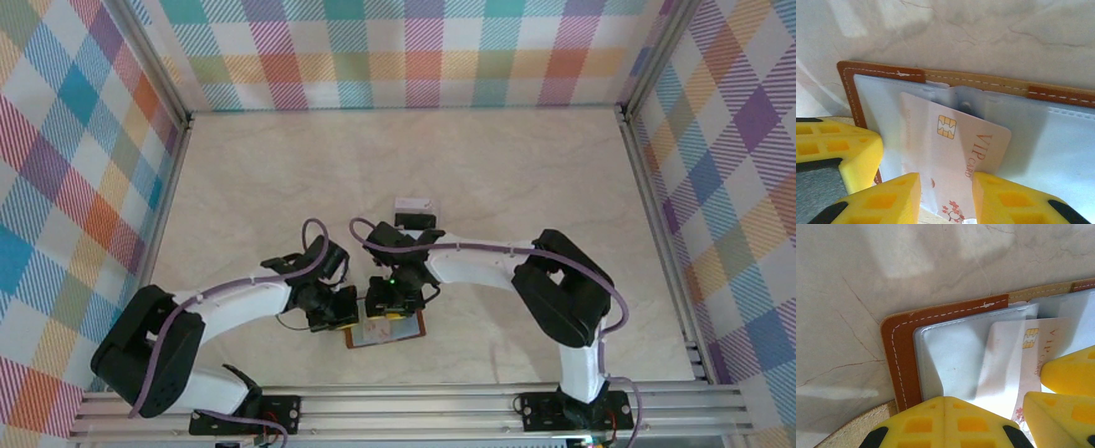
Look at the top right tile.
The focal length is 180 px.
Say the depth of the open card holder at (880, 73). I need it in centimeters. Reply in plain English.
I'd say 9.4 cm.

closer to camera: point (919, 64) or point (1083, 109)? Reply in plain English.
That would be point (1083, 109).

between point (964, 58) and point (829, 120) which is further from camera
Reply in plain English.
Point (829, 120) lies farther out.

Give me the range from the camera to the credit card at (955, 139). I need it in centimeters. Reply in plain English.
8.8 cm from the camera.

